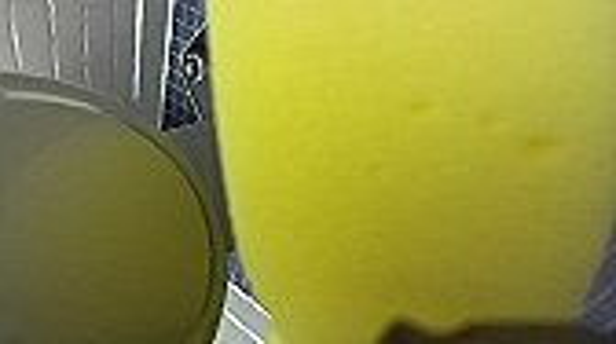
Determine the distance from pixel column 119, row 27 to pixel column 42, row 60. Measure in centimeters. Return JSON. -> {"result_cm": 22.1}
What's the z-distance of pixel column 170, row 42 from the camera, in centimeters? Return JSON. -> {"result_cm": 107.4}
Is pixel column 144, row 34 or is pixel column 199, row 93 the farther one from the camera? Return JSON. -> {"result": "pixel column 144, row 34"}
For pixel column 42, row 60 and pixel column 119, row 27, whose distance to the camera is larger? Return JSON. -> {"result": "pixel column 119, row 27"}
Camera-to-pixel column 104, row 38 range, in centimeters? Return JSON. -> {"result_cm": 86.9}
What's the distance to pixel column 163, row 27 from the camera position, in centimeters? Return JSON. -> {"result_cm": 102.5}
So how far is pixel column 199, row 93 from pixel column 144, row 34, in centimeters? Return JSON. -> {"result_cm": 47.9}
